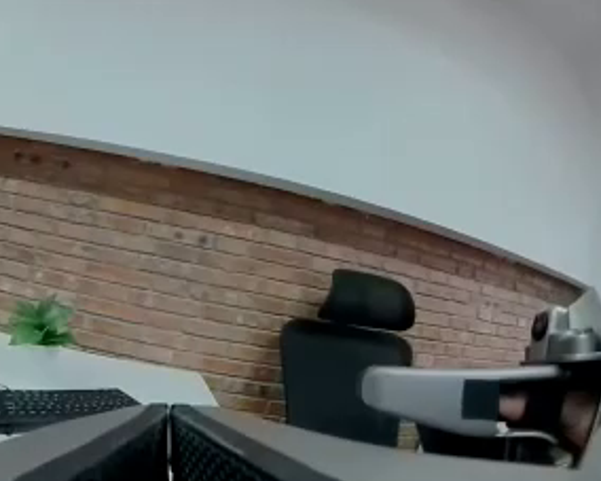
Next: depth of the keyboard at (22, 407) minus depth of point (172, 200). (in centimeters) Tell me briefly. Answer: Roughly -66.9 centimetres.
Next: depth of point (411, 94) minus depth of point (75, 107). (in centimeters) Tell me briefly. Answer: Roughly 55.3 centimetres.
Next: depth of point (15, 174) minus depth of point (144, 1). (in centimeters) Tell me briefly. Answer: Roughly -13.8 centimetres.
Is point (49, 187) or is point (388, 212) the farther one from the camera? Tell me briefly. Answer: Point (388, 212).
